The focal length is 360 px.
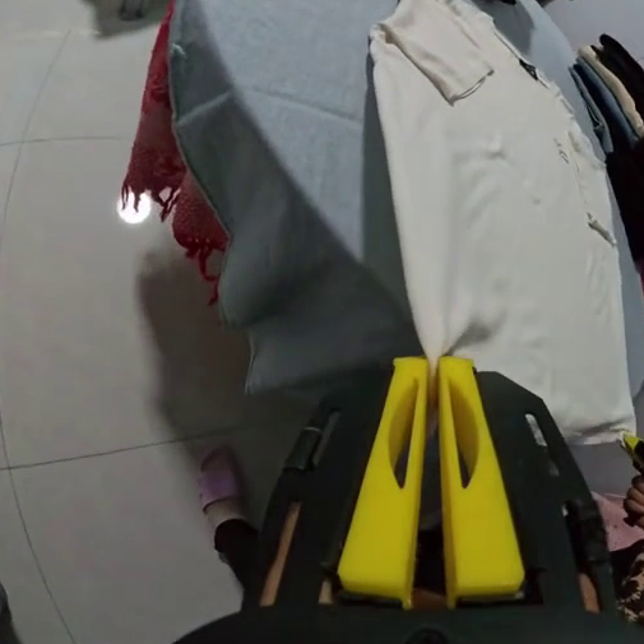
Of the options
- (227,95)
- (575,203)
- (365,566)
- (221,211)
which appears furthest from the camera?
(575,203)

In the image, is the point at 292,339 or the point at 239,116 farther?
the point at 292,339

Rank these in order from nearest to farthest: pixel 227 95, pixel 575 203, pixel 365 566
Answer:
1. pixel 365 566
2. pixel 227 95
3. pixel 575 203

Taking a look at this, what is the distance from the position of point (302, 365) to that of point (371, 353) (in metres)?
0.104

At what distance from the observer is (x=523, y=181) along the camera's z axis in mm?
369

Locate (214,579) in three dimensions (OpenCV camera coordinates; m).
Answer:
(-0.315, 0.626, 0.768)

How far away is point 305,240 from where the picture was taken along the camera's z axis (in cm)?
26.7

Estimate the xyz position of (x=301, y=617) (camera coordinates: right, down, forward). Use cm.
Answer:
(-0.7, 4.7, 4.7)

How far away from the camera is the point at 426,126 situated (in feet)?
0.958

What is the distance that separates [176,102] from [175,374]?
68.6 centimetres

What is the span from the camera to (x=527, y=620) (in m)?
0.037

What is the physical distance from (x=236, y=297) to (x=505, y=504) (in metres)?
0.340

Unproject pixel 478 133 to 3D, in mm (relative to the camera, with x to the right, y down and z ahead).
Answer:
(157, -212, 342)

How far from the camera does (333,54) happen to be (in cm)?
28.7

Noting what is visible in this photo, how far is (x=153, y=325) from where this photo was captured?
855mm

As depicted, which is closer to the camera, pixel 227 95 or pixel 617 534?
pixel 227 95

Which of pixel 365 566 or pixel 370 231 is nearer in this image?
pixel 365 566

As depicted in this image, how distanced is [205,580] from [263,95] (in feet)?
3.232

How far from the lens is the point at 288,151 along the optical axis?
246mm

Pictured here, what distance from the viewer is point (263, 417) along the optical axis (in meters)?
0.909

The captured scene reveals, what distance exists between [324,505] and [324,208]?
0.214 meters

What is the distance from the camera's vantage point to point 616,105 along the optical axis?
597 millimetres

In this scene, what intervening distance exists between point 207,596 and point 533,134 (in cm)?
118.2
